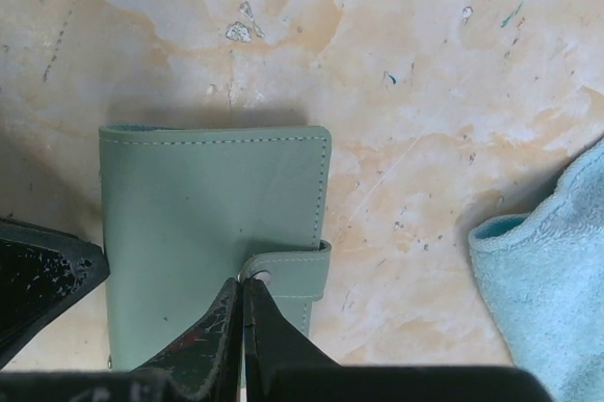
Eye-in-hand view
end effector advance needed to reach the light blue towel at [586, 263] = 33 mm.
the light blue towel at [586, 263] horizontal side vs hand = Right.
